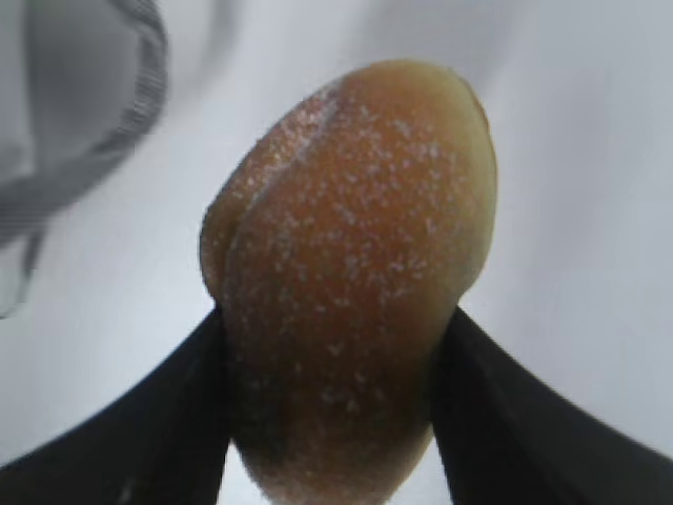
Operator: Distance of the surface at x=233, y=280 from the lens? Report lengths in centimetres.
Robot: 9.3 cm.
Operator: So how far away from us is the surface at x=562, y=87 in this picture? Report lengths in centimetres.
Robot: 23.0 cm.
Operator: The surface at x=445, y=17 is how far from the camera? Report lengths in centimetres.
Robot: 22.4 cm.
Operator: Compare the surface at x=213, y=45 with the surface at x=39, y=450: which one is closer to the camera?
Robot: The surface at x=39, y=450.
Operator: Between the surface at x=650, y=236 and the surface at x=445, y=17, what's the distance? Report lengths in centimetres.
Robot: 14.1 cm.
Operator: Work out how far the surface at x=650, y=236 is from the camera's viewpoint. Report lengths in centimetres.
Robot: 24.7 cm.
